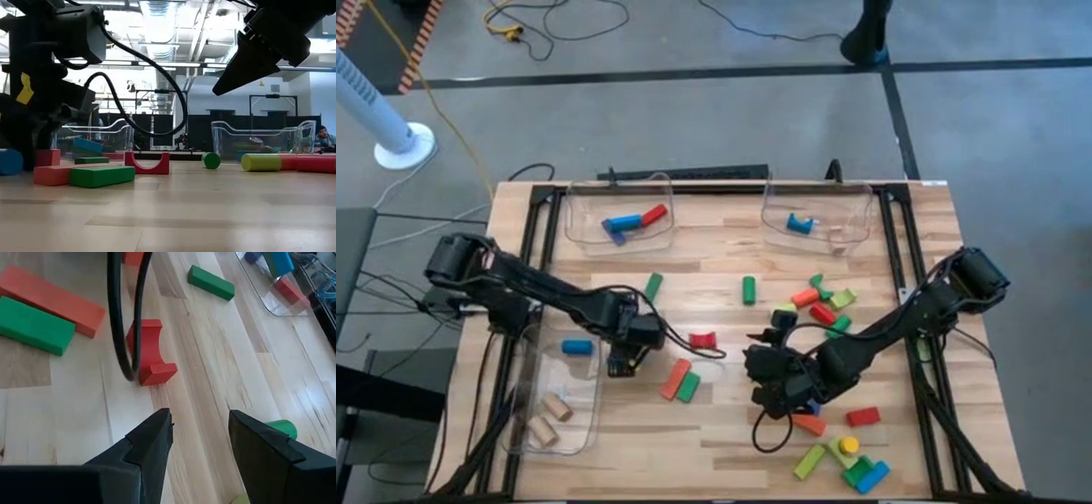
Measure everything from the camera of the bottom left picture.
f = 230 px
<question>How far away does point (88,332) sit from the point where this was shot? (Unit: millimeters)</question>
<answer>223</answer>
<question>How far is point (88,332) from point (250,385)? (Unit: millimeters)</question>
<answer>205</answer>
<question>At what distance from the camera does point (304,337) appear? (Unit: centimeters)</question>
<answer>40.3</answer>
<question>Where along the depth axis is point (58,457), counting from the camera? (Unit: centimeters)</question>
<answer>17.6</answer>
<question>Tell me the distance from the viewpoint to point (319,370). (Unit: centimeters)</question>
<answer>37.8</answer>
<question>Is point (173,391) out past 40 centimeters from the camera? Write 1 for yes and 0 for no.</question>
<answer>0</answer>
